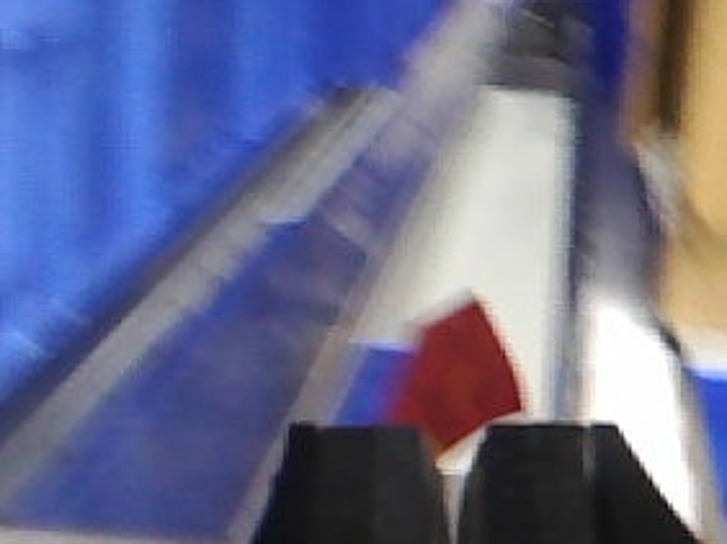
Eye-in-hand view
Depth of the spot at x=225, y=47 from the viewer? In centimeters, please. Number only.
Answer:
48.5
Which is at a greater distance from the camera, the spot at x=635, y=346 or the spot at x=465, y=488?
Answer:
spot at x=635, y=346
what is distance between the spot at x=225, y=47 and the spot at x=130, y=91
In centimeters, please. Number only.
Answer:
11.5
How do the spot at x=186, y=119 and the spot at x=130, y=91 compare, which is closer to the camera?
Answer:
spot at x=130, y=91
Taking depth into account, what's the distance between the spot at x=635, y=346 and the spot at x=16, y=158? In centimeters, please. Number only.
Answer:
17.4
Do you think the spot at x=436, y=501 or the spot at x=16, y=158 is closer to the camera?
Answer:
spot at x=436, y=501
